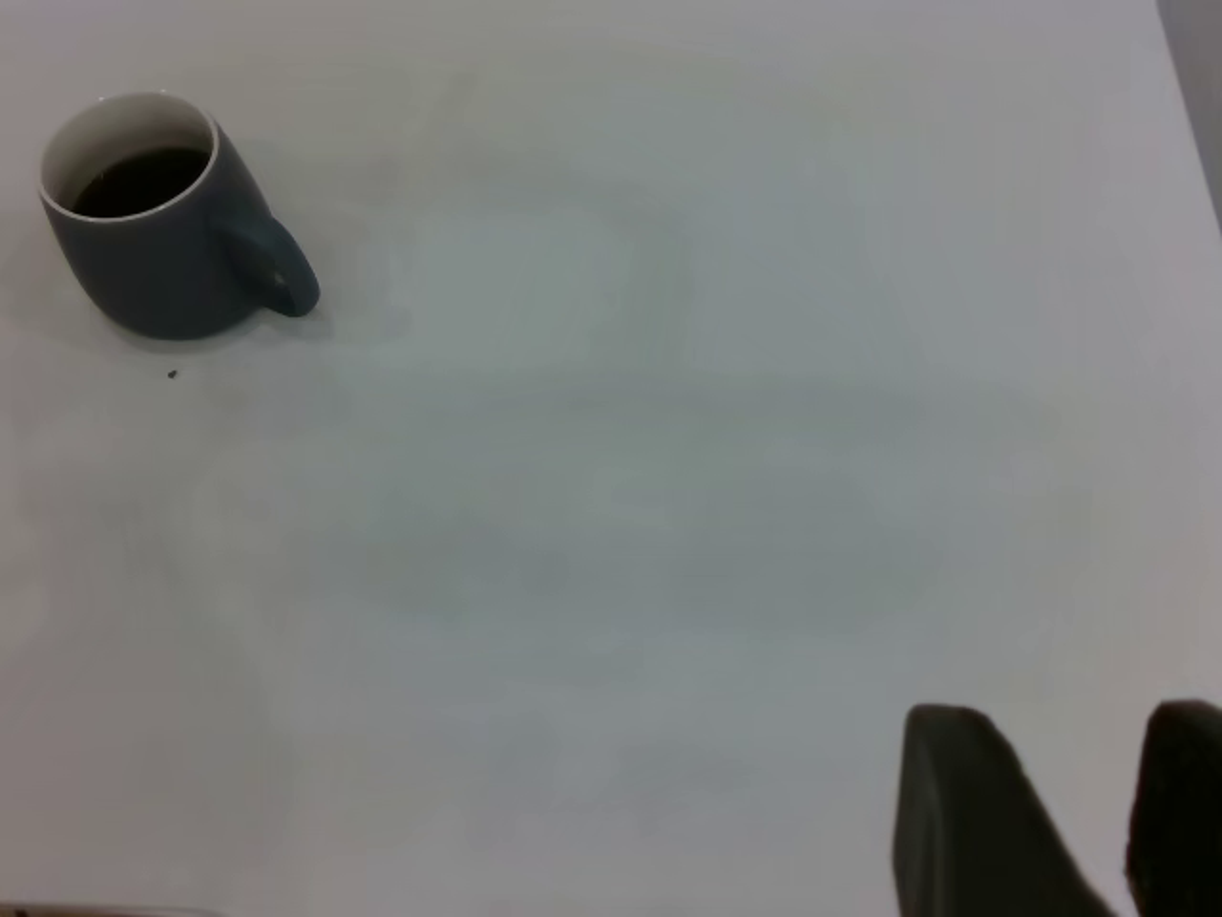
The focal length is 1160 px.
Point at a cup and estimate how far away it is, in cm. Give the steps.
Position in the image: (163, 258)
Opposite edges: (83, 285), (251, 175)
Size in the image = √((251 − 83)² + (285 − 175)²) = 201 px
Physical size ≈ 9.6 cm
Distance from the camera = focal length × physical size / size in the image = 1160 × 9.6 / 201 = 55.4 cm
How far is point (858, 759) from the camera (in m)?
0.476
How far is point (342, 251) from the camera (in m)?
0.603
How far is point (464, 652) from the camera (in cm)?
49.9
